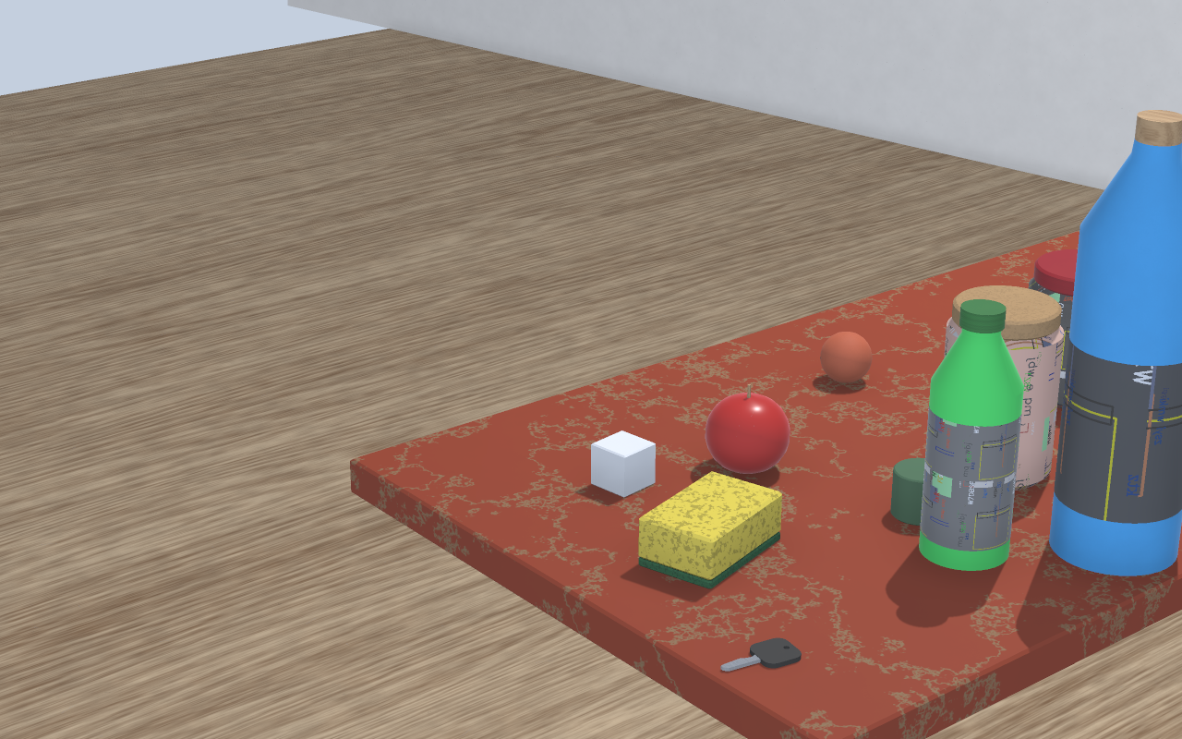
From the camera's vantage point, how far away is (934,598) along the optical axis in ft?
4.549

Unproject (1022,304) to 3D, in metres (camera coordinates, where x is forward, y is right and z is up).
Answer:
(1.516, 0.315, 0.048)

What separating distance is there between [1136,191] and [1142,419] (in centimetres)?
15.2

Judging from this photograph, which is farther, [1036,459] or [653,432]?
[653,432]

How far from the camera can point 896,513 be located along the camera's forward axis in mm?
1492

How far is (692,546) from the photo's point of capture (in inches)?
54.83

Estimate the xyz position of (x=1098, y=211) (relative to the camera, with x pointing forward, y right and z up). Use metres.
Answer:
(1.357, 0.332, 0.104)

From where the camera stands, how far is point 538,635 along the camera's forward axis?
3054mm

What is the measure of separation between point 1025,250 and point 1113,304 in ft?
2.283

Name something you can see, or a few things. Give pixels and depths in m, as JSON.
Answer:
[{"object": "key", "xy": [767, 655], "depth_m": 1.310}, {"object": "bottle", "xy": [1126, 369], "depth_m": 1.361}]

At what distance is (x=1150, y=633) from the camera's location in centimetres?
306.5

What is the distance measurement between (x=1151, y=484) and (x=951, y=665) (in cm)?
20.3

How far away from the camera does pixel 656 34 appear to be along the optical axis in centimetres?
587.0

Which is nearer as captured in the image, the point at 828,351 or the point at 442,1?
the point at 828,351

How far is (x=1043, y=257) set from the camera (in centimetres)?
168.3

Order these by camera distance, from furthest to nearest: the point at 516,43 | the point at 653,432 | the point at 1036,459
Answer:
the point at 516,43 → the point at 653,432 → the point at 1036,459

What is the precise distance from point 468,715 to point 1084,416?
1604 millimetres

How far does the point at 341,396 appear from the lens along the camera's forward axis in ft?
12.693
